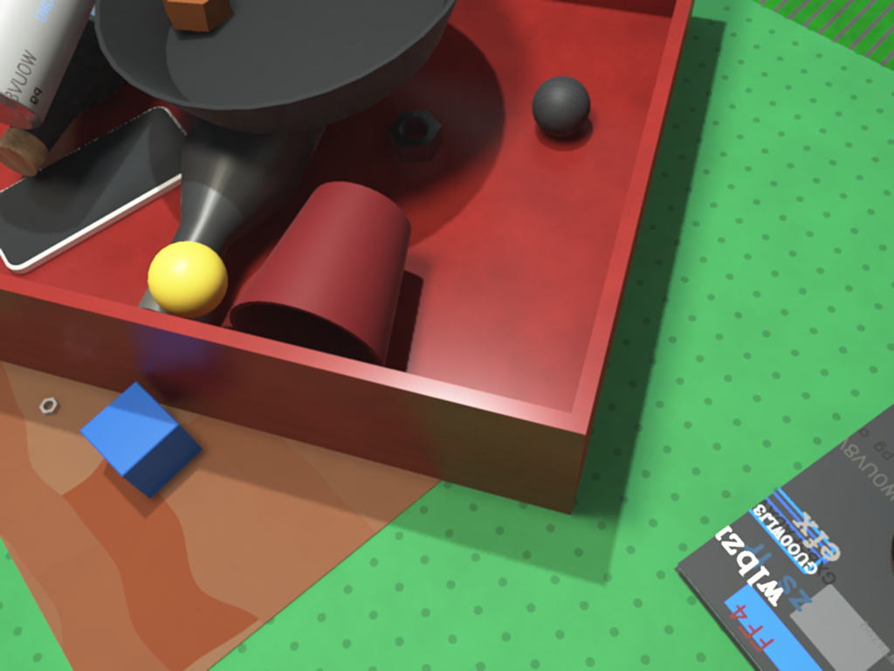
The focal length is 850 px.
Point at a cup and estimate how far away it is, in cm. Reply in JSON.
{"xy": [332, 276], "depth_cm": 44.9}
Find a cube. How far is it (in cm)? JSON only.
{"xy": [141, 440], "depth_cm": 46.4}
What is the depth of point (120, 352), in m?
0.454
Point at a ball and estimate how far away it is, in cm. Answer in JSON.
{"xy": [560, 106], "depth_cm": 56.0}
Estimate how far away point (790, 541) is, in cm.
44.0
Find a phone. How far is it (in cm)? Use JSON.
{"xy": [90, 189], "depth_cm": 59.2}
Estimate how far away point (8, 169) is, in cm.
61.8
